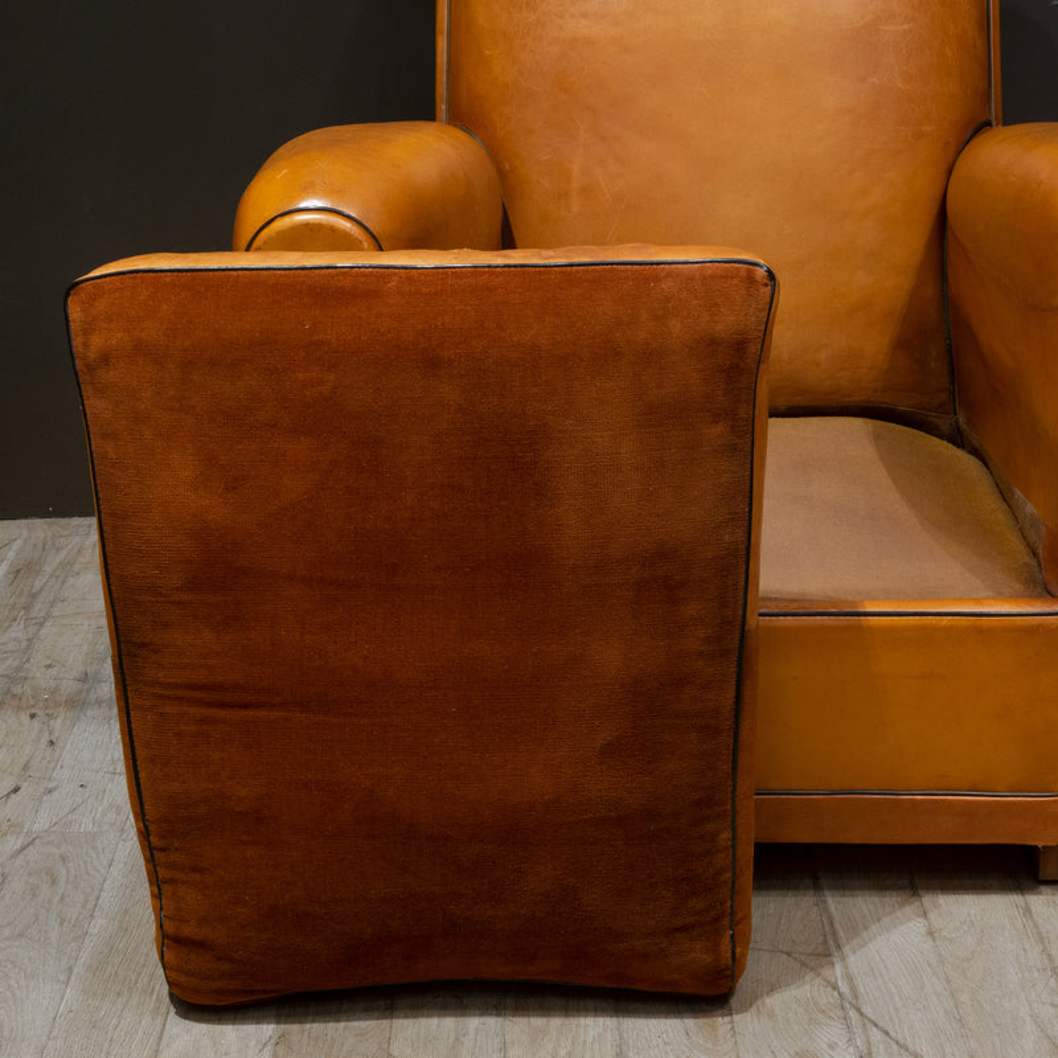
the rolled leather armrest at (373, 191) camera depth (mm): 1784
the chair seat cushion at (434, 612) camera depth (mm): 1615
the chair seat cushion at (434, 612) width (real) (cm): 53
